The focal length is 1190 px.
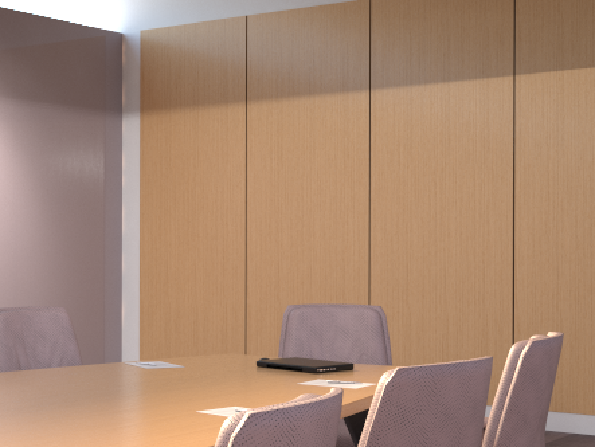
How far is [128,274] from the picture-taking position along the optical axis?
397 inches

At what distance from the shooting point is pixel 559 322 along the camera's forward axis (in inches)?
321

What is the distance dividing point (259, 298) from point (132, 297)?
4.24 feet

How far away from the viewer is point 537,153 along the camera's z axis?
27.1 ft

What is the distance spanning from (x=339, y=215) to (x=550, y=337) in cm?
514

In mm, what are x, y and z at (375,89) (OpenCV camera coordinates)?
(559, -981, 8882)

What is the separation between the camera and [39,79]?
9.26 meters

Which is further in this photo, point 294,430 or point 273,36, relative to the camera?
point 273,36

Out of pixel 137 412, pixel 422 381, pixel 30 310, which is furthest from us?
pixel 30 310

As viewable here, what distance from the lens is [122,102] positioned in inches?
399

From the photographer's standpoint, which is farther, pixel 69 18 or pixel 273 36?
pixel 69 18

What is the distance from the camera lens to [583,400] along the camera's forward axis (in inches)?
317

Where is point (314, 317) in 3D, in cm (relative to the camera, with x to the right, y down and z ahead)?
(8, 45, 574)

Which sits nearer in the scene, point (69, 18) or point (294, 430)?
point (294, 430)

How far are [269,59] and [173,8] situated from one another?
107 cm

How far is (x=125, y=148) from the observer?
10.1 metres

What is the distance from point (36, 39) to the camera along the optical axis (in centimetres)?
924

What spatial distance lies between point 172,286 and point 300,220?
1337 mm

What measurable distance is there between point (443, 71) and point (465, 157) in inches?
24.9

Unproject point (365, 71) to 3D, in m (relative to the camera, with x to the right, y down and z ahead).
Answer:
(0.49, -1.11, 8.92)

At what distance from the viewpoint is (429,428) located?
3.02m

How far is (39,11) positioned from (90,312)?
2.53m

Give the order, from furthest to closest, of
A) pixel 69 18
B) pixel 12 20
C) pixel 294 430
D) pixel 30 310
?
1. pixel 69 18
2. pixel 12 20
3. pixel 30 310
4. pixel 294 430
